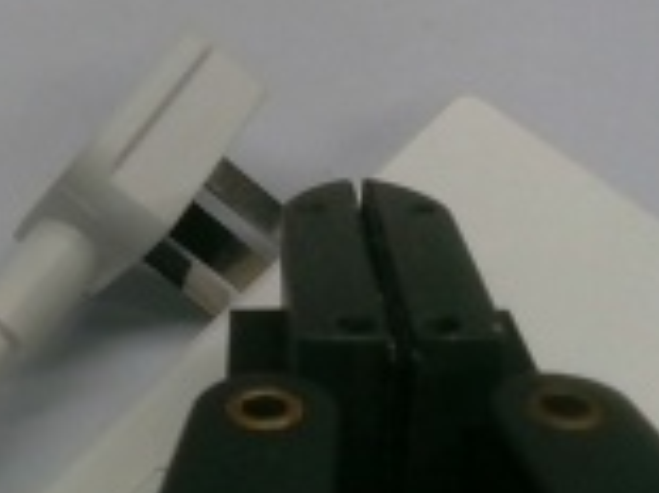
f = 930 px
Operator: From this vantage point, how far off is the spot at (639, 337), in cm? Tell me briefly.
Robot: Maybe 13.2 cm.
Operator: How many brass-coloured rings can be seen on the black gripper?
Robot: There are two brass-coloured rings.
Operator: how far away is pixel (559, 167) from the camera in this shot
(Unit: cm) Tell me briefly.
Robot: 14.6 cm from the camera.
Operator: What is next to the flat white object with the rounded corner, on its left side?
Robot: a white plug
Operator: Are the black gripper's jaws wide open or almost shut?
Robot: The jaws are almost shut, with only a thin gap between them.
